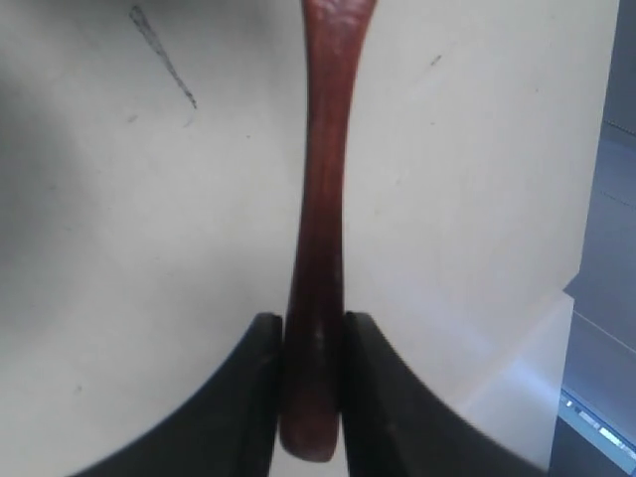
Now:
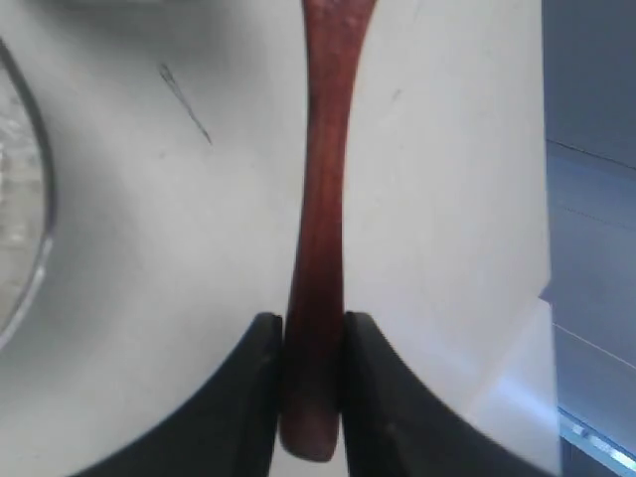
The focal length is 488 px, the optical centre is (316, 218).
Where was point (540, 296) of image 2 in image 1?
[564, 289]
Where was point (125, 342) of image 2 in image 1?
[85, 331]
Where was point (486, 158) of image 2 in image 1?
[530, 141]
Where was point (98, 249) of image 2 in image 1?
[49, 229]
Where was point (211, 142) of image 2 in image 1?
[196, 106]
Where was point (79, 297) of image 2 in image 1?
[27, 282]
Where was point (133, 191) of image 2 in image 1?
[94, 162]
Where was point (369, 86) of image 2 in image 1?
[401, 50]
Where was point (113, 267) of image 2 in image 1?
[69, 249]
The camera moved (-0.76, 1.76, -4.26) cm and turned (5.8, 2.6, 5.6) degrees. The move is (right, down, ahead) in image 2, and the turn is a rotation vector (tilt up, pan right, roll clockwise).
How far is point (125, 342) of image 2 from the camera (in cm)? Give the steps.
Match in image 1: (85, 331)
Lens distortion: small
Corrected for the turn = (85, 331) rotated by (-5.8, -2.6, -5.6) degrees = (65, 412)
Disparity in y = 412 - 342 = 70 px
Pixels from centre = 412 - 218 = 194 px
Depth = (focal length * move down - pixels from centre * move ahead) / disparity = (488 * 1.76 - 194 * (-4.26)) / 70 = (858.88 - (-826.44)) / 70 = 1685.32 / 70 = 24.1 cm
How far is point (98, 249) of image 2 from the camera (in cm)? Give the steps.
Match in image 1: (49, 229)
Lens distortion: small
Corrected for the turn = (49, 229) rotated by (-5.8, -2.6, -5.6) degrees = (21, 308)
Disparity in x = 21 - 98 = -77 px
Pixels from centre = 21 - 316 = -295 px
Depth = (focal length * move right - pixels from centre * move ahead) / disparity = (488 * (-0.76) - (-295) * (-4.26)) / (-77) = (-370.88 - 1256.7) / (-77) = -1627.58 / (-77) = 21.1 cm
